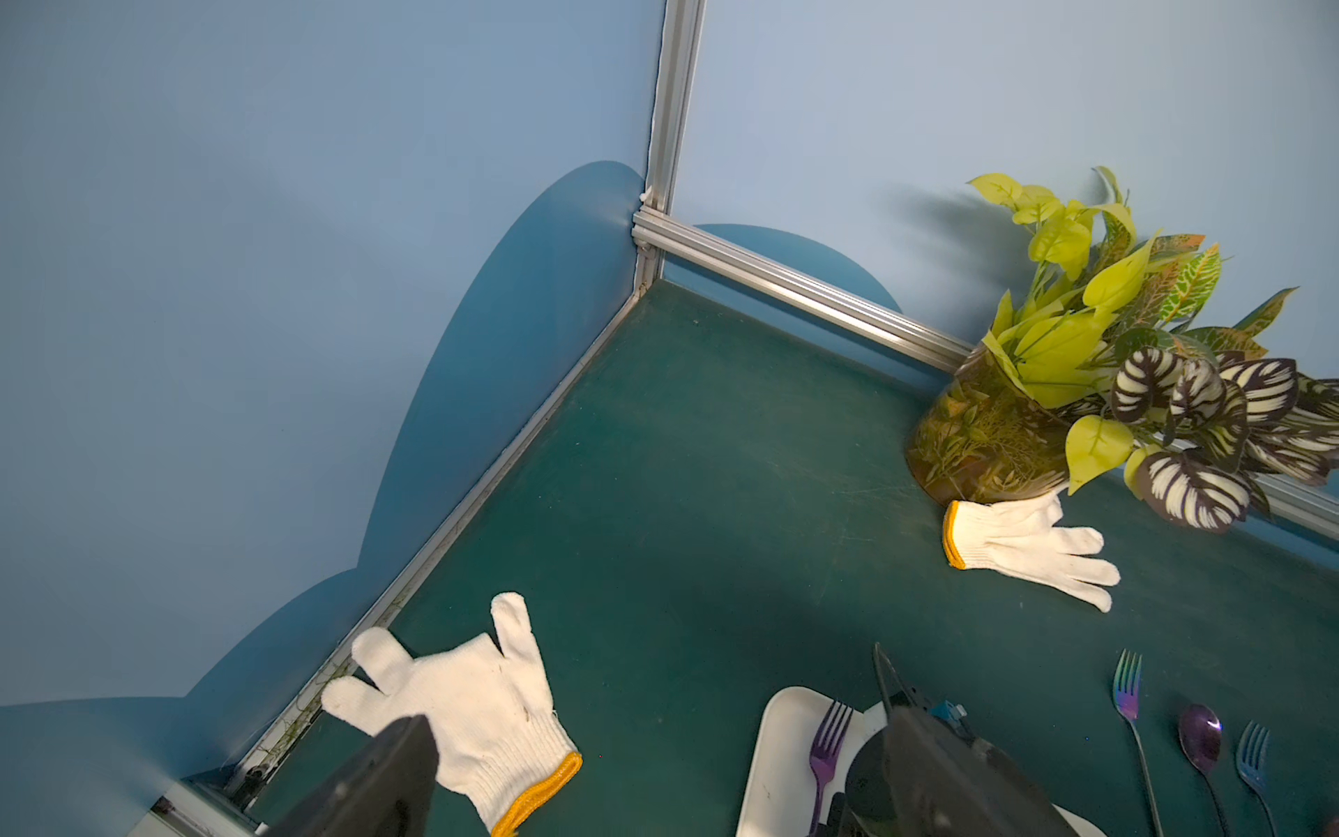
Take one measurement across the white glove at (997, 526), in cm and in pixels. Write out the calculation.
Physical size ~ 16.9 cm
Opposite edges: (947, 511), (1089, 554)
Size in the image = sqrt((1089 - 947)**2 + (554 - 511)**2) = 148 px
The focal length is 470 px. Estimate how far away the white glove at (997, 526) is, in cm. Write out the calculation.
Distance from the camera = focal length * physical size / size in the image = 470 * 16.9 / 148 = 53.7 cm
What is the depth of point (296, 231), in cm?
24.5
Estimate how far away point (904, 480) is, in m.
0.546
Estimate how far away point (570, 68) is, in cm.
38.6
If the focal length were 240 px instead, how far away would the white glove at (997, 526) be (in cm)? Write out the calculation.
Distance from the camera = focal length * physical size / size in the image = 240 * 16.9 / 148 = 27.4 cm
